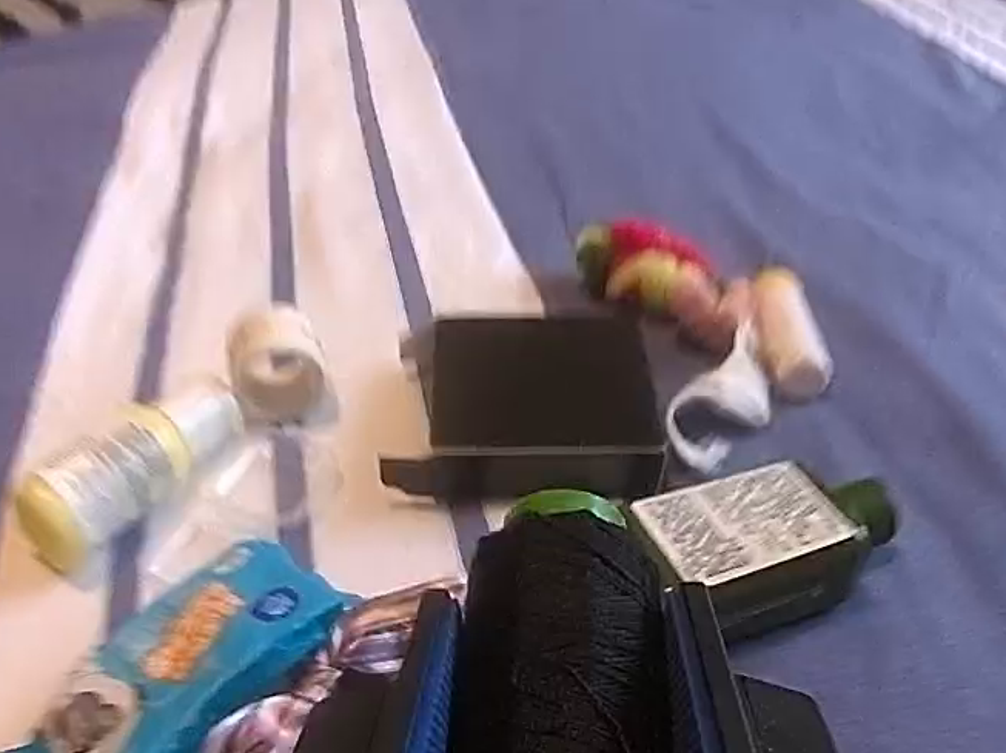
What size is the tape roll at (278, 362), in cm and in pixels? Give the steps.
Physical size ≈ 3.9 cm
Edge pixels: (265, 310), (288, 422)
Size in the image = √((288 − 265)² + (422 − 310)²) = 114 px
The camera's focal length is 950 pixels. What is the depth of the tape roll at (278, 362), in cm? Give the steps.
Distance from the camera = focal length × physical size / size in the image = 950 × 3.9 / 114 = 32.5 cm
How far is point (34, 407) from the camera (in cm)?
31.8
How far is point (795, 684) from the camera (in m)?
0.23
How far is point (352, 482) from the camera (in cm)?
29.5
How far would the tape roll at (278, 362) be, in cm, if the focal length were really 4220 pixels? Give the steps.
Distance from the camera = focal length × physical size / size in the image = 4220 × 3.9 / 114 = 144.4 cm
